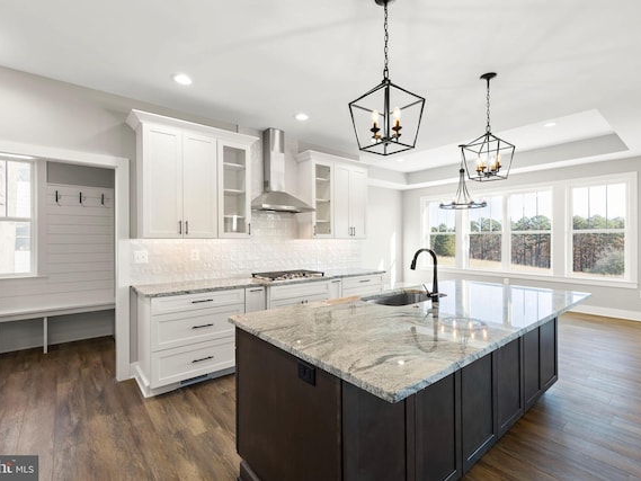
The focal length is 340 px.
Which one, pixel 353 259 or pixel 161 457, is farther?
pixel 353 259

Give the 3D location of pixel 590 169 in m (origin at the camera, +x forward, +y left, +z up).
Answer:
(5.57, -4.47, 1.17)

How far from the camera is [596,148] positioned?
4.99 meters

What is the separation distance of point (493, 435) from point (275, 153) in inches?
136

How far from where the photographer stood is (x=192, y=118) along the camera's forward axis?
12.1 feet

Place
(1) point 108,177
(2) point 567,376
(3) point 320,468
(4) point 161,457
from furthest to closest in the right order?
(1) point 108,177
(2) point 567,376
(4) point 161,457
(3) point 320,468

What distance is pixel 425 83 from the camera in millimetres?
3006

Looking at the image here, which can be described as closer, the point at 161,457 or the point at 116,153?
the point at 161,457

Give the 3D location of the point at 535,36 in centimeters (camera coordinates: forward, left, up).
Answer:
(229, -146, 139)

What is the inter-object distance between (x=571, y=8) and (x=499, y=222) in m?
5.36

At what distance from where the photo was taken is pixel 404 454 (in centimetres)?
145

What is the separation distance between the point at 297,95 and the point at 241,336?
2396mm

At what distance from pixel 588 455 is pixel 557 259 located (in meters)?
4.74

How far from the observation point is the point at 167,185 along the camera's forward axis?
3213mm

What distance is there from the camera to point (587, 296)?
8.28ft

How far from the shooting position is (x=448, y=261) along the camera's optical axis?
7.68 meters

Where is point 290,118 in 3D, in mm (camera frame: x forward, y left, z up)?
(3873, 350, 1397)

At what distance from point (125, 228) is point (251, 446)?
2.42 metres

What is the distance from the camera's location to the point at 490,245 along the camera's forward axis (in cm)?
698

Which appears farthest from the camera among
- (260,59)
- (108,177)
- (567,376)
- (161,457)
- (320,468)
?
(108,177)

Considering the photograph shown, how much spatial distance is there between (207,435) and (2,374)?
256 centimetres

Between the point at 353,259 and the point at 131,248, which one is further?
the point at 353,259

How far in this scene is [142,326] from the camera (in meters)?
3.09
